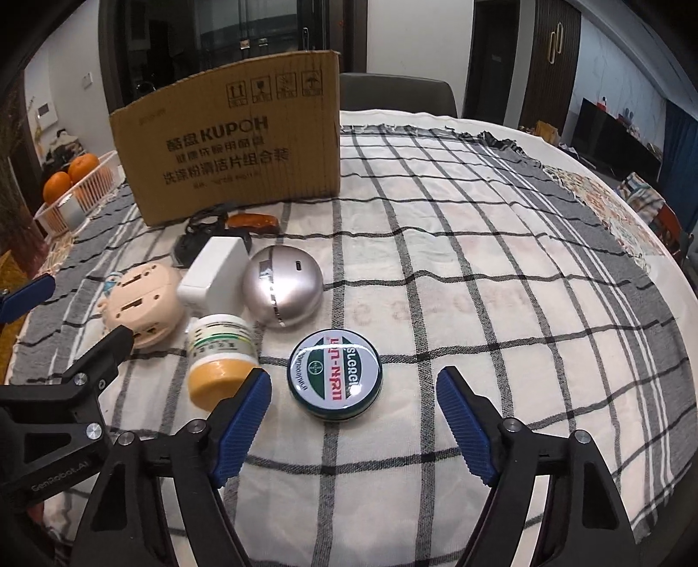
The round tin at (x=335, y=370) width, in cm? About 4.7 cm.
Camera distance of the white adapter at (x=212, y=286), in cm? About 13.3 cm.
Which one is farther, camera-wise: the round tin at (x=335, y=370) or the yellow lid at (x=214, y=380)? The round tin.
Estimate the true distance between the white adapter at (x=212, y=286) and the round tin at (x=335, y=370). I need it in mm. About 81 mm.
